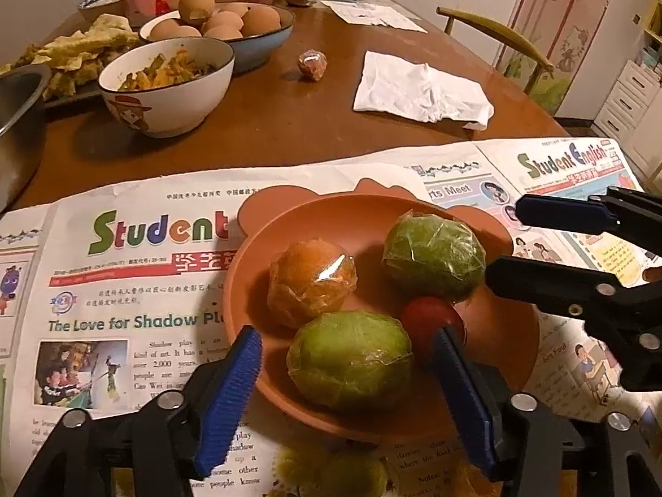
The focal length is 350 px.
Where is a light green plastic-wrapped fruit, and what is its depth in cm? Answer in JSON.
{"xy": [347, 361], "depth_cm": 12.3}
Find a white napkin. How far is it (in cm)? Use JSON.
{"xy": [394, 85], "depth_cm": 36.1}
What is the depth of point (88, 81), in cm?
29.2
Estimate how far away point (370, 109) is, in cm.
31.2
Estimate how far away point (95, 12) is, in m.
0.384
